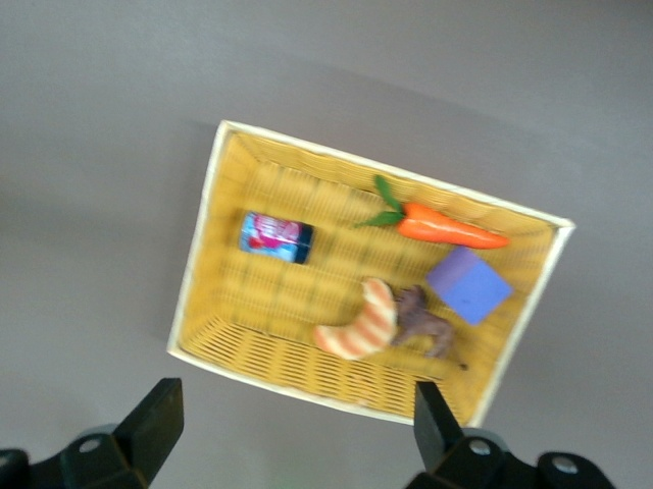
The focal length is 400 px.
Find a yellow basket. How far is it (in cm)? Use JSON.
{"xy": [250, 310], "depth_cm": 50.9}
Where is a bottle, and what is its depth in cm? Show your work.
Pixel: (266, 234)
Endpoints: (241, 230), (310, 245)
Size in the image = √((310 − 241)² + (245 − 230)²) = 71 px
True size ≈ 7.8 cm
Distance = focal length × true size / size in the image = 400 × 7.8 / 71 = 43.9 cm
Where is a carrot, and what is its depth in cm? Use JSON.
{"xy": [420, 223], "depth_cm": 44.8}
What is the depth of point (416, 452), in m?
0.576
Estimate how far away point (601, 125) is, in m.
0.461
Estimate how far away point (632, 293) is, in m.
0.515
